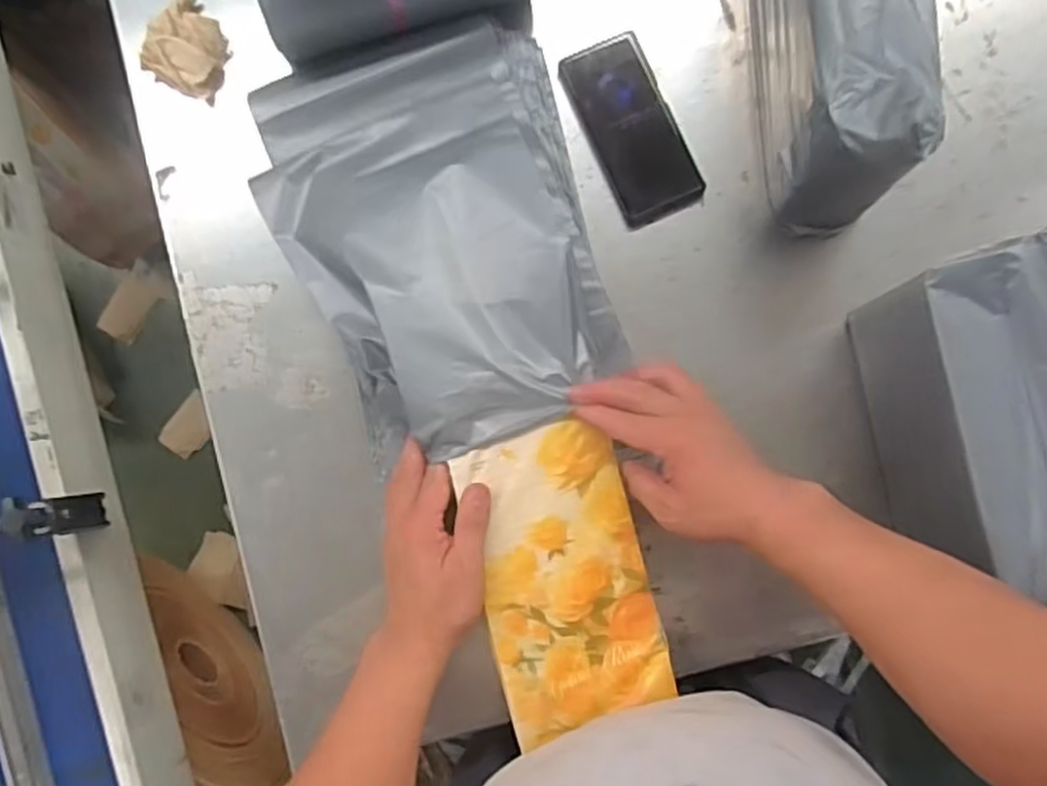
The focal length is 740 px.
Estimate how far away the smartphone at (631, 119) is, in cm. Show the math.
Edges: (591, 46), (670, 216)
Actual span across the view ≈ 16.9 cm
Span in pixels = √((670 − 591)² + (216 − 46)²) = 187 px
Depth = focal length × actual span / span in pixels = 740 × 16.9 / 187 = 66.9 cm
